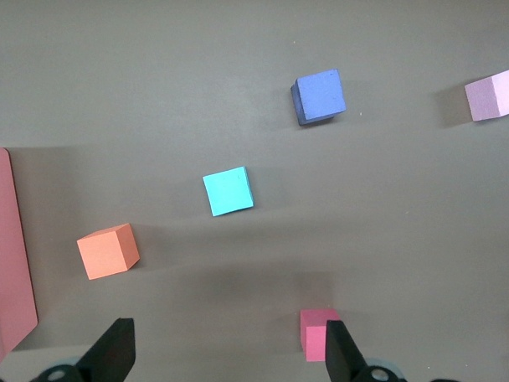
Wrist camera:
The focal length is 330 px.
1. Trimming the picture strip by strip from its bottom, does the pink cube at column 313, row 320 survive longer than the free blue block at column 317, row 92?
No.
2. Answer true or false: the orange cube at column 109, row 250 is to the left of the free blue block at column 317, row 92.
True.
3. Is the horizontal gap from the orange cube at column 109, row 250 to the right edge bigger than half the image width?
Yes.
